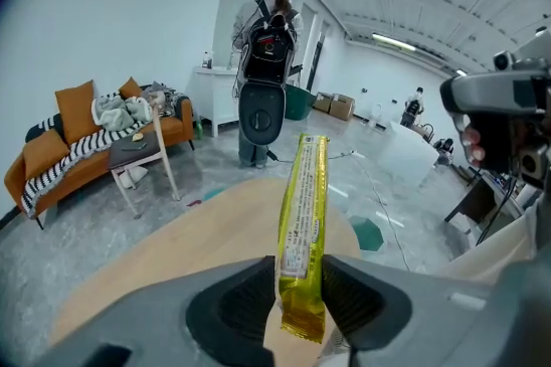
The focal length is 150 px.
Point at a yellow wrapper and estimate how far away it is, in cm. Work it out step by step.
Position in the image: (301, 238)
Edges: (278, 237), (323, 238)
Apparent size = sqrt((323 - 278)**2 + (238 - 237)**2) = 45 px
Physical size ~ 3.5 cm
Depth = focal length * physical size / apparent size = 150 * 3.5 / 45 = 11.7 cm
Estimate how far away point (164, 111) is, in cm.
110.4
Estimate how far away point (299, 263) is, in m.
0.102
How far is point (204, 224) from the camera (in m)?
0.391
